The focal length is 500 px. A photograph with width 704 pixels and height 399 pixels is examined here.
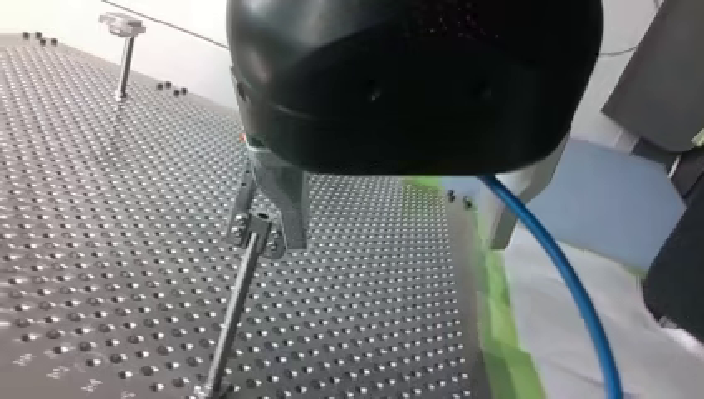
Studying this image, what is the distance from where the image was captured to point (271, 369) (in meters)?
0.340

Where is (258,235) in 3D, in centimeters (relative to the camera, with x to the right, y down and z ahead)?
(-5.1, 1.0, 26.0)

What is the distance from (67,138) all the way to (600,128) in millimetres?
1346

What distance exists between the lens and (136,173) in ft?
1.759

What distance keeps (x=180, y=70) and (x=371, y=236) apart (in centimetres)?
96.1

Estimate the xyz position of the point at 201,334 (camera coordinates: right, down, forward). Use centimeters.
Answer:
(-10.7, 8.2, 34.8)

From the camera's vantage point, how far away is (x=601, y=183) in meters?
1.101

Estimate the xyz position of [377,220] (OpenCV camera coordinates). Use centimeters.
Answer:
(2.6, 0.7, 65.4)

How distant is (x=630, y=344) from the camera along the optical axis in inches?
23.91

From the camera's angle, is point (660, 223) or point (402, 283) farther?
point (660, 223)

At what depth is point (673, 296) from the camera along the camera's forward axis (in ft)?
2.497

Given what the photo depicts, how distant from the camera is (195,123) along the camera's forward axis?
29.53 inches

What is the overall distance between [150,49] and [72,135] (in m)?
0.852

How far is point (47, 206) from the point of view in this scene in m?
0.423

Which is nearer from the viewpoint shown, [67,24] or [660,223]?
[660,223]

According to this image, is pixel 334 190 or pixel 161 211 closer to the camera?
pixel 161 211

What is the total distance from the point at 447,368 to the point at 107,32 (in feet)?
4.267

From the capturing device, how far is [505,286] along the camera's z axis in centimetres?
59.7

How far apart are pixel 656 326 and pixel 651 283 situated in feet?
0.312

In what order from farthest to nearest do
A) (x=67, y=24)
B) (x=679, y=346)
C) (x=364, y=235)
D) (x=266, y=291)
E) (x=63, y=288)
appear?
(x=67, y=24) > (x=679, y=346) > (x=364, y=235) > (x=266, y=291) > (x=63, y=288)

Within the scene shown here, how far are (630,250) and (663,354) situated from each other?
14.68 inches

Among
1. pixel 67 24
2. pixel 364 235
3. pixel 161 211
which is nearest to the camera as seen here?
pixel 161 211

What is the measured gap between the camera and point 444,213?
0.772m
